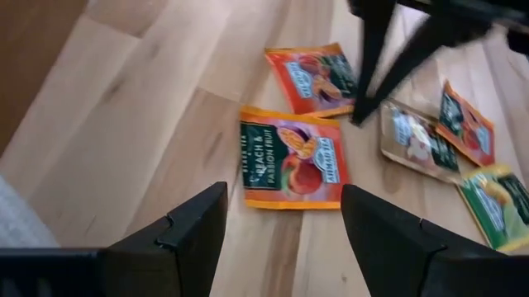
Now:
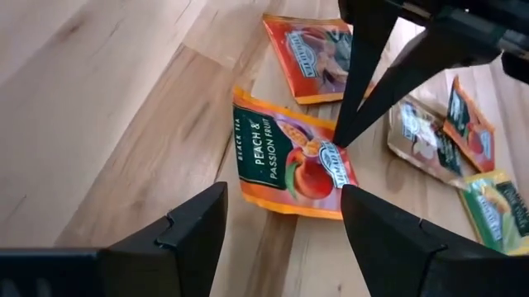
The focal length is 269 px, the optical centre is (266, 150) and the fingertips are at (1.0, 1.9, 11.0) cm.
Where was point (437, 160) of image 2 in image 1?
[432, 160]
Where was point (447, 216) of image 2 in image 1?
[446, 211]
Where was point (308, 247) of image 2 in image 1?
[310, 239]
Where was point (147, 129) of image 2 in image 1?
[175, 161]
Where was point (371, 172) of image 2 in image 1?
[368, 177]
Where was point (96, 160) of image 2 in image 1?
[139, 187]
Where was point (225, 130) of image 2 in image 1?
[236, 153]
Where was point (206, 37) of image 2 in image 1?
[215, 78]
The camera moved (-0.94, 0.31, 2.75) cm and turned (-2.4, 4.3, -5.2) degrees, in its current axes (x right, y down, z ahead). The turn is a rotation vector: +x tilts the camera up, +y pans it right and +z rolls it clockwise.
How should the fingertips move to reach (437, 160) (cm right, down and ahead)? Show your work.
Same point in image 1: (432, 160)
Lens distortion: small
With the camera's turn undone = (432, 160) rotated by (2.4, -4.3, 5.2) degrees = (404, 162)
Shift in x = 404 - 437 = -33 px
Pixels from centre = 404 - 266 = 138 px
Depth = (focal length · move right - pixels from centre · move ahead) / shift = (269 · (-0.94) - 138 · 2.75) / (-33) = (-252.86 - 379.5) / (-33) = -632.36 / (-33) = 19.2 cm
Right of the camera ≈ 12.4 cm
Down from the camera ≈ 0.7 cm
Offset = (right, down, depth) - fingertips = (12.4, 0.7, 19.2) - (1.0, 1.9, 11.0) = (11.4, -1.2, 8.2) cm
Would the fingertips close on that exact spot? no
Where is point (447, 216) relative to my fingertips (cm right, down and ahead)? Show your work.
Same point in image 1: (446, 211)
Lens distortion: small
With the camera's turn undone = (446, 211) rotated by (2.4, -4.3, 5.2) degrees = (411, 211)
Shift in x = 411 - 447 = -36 px
Pixels from centre = 411 - 266 = 145 px
Depth = (focal length · move right - pixels from centre · move ahead) / shift = (269 · (-0.94) - 145 · 2.75) / (-36) = (-252.86 - 398.75) / (-36) = -651.61 / (-36) = 18.1 cm
Right of the camera ≈ 12.4 cm
Down from the camera ≈ 4.5 cm
Offset = (right, down, depth) - fingertips = (12.4, 4.5, 18.1) - (1.0, 1.9, 11.0) = (11.4, 2.6, 7.1) cm
Would the fingertips close on that exact spot? no
